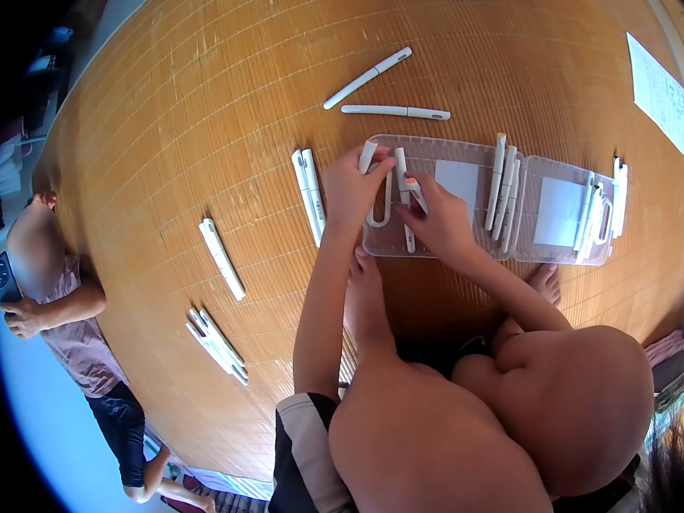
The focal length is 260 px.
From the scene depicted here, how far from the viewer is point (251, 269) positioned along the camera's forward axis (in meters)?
0.38

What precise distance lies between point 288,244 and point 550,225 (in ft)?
1.29

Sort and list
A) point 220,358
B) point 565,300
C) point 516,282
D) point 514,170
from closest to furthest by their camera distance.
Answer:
point 516,282, point 514,170, point 565,300, point 220,358

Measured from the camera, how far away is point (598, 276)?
0.30m

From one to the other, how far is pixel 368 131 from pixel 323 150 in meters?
0.06

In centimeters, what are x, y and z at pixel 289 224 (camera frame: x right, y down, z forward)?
(-7.2, -4.3, 35.3)

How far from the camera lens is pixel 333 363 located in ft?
0.92

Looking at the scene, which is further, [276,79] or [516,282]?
[276,79]

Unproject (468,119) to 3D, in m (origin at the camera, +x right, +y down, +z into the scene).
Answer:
(0.159, -0.183, 0.278)

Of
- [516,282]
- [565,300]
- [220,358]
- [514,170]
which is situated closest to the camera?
[516,282]

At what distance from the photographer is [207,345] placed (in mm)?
451

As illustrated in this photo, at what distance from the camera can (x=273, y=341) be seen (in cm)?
42.4

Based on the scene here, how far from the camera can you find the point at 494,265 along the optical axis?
0.831 ft

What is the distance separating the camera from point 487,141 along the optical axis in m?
0.28

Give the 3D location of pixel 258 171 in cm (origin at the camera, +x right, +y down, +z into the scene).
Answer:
(-11.5, -11.3, 32.9)

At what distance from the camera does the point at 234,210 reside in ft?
1.16

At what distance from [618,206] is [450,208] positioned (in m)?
0.36

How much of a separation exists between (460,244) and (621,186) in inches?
14.37

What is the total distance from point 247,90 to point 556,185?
0.47 meters

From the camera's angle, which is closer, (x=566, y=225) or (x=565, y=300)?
(x=566, y=225)

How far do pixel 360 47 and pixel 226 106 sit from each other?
0.20 meters

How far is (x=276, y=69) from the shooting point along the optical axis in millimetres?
279

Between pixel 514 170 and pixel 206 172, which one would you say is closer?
pixel 514 170
